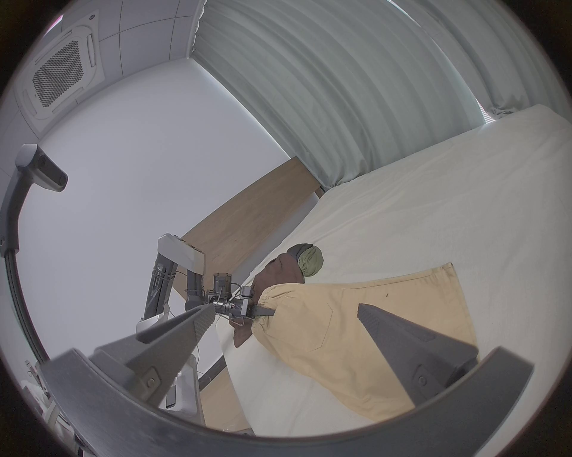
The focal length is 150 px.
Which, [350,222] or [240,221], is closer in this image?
[350,222]

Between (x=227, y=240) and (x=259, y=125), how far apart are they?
1218 millimetres

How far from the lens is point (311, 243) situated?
76.6 centimetres

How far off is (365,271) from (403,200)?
353 mm

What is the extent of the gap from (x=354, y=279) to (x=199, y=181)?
1165 mm

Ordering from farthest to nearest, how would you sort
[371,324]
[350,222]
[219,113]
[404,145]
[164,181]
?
[219,113] → [164,181] → [404,145] → [350,222] → [371,324]

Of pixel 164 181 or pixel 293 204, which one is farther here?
pixel 293 204

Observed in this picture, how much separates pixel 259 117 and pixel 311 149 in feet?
2.086

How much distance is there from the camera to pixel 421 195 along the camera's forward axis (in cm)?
44.1

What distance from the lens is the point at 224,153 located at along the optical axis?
1172 mm

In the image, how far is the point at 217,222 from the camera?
1.014m

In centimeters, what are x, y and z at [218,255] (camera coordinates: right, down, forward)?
(-43.9, 17.6, 96.8)

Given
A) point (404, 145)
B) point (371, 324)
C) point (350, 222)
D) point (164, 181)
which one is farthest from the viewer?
point (164, 181)

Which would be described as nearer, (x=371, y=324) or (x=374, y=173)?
(x=371, y=324)

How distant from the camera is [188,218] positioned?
0.963 meters

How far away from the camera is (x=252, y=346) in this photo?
425 mm

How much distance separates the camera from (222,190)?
1112 mm

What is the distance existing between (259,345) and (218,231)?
783mm

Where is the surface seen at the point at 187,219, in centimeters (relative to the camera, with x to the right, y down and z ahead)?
(-67.6, -6.3, 95.6)

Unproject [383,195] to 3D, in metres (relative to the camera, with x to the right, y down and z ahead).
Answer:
(0.476, -0.163, 0.657)

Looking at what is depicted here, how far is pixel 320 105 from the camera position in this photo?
99.5 centimetres

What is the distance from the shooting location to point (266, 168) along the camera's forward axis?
133.4cm

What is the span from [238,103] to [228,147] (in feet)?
2.125
